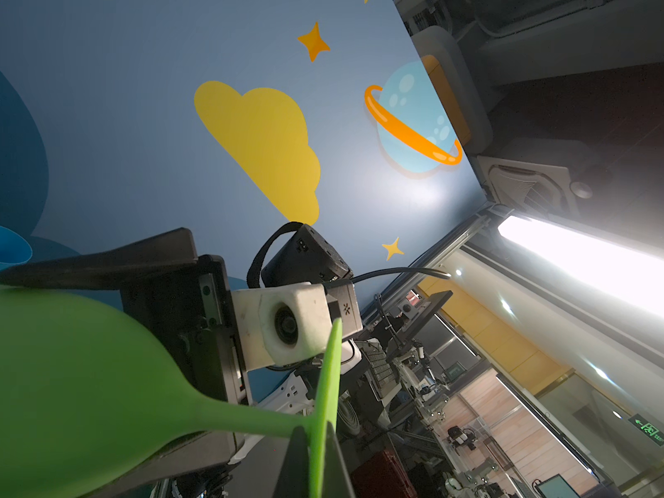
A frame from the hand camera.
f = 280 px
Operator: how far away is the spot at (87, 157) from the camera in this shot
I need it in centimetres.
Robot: 54.3 centimetres.
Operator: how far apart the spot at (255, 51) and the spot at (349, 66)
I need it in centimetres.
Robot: 19.4 centimetres.
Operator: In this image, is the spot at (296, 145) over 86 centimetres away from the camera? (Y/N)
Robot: N.
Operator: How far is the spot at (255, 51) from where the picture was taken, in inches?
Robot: 22.4 inches.
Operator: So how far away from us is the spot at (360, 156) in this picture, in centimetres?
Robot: 70.4 centimetres.
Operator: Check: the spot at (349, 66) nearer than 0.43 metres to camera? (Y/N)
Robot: N.
